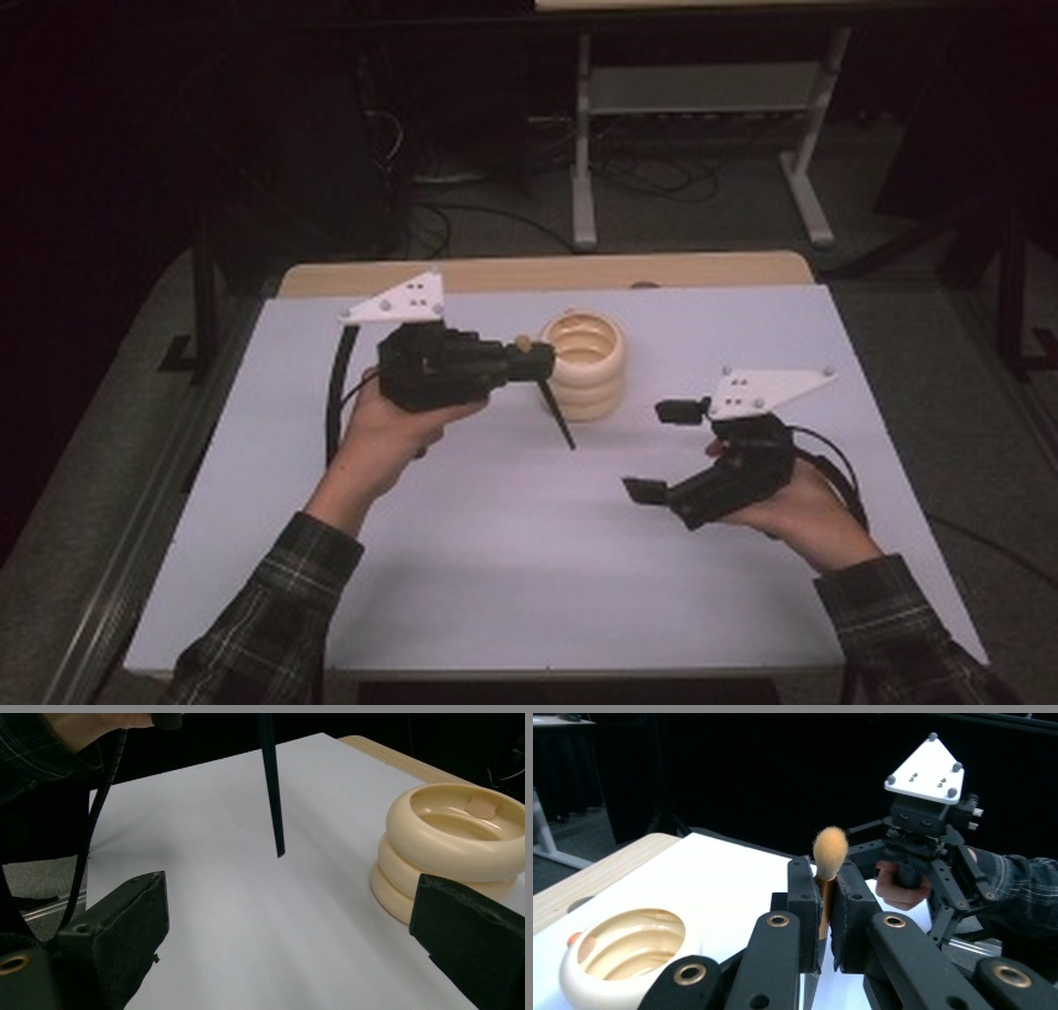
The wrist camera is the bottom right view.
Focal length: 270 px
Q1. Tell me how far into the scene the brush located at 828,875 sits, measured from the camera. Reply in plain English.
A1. The brush located at 828,875 sits about 8.7 centimetres away.

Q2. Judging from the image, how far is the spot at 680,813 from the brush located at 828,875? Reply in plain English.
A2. That's roughly 161.6 centimetres.

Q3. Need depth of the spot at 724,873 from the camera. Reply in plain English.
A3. Somewhere near 48.5 centimetres.

